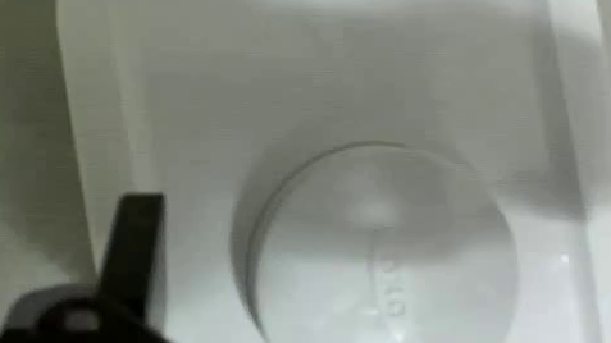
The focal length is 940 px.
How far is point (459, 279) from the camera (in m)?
0.18
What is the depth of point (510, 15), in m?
0.19
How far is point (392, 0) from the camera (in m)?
0.18
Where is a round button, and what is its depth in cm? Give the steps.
Position in the image: (384, 257)
Endpoints: (254, 240), (511, 319)
Span in the image = sqrt((511 - 254)^2 + (319 - 240)^2) = 269 px
Physical span: about 5.2 cm
Distance = focal length * physical span / span in the image = 940 * 5.2 / 269 = 18.2 cm
